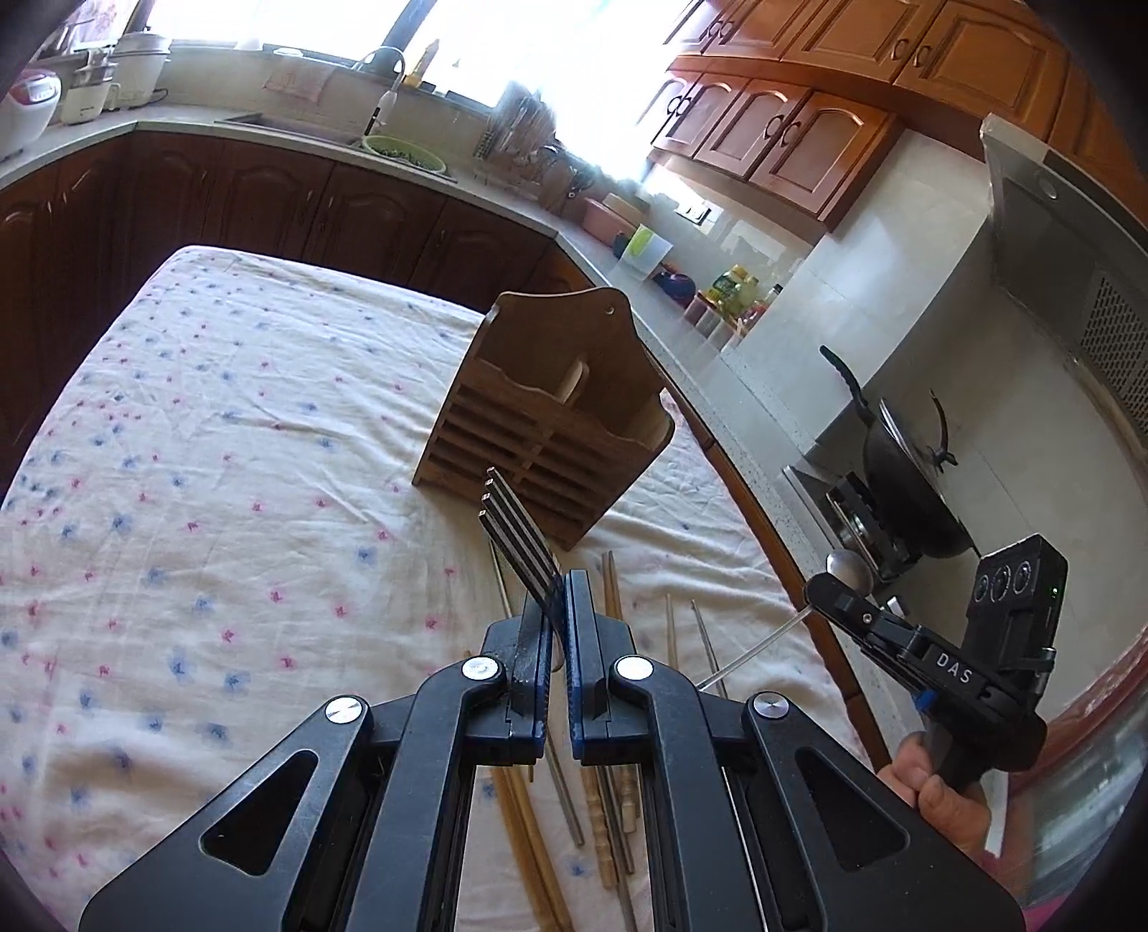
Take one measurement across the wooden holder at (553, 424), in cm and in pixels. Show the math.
Physical span ≈ 14.3 cm
Edges: (461, 363), (662, 450)
Span in the image = √((662 - 461)² + (450 - 363)²) = 219 px
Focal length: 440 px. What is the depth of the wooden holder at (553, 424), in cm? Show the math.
Depth = focal length × physical span / span in the image = 440 × 14.3 / 219 = 28.7 cm
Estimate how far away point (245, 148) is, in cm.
71.7
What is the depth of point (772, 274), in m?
1.173
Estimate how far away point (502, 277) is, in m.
1.291
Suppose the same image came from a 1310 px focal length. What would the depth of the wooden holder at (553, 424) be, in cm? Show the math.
Depth = focal length × physical span / span in the image = 1310 × 14.3 / 219 = 85.5 cm
